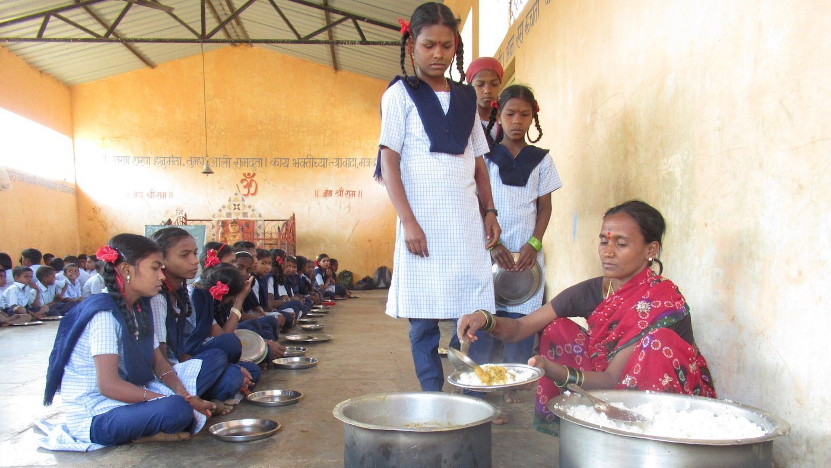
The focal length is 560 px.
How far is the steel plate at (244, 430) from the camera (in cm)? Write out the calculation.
Edge pixels: (208, 431), (281, 426)
Physical span ~ 32.7 cm
Span in pixels = sqrt((281 - 208)**2 + (431 - 426)**2) = 73 px
Depth = focal length * physical span / span in pixels = 560 * 32.7 / 73 = 250.8 cm
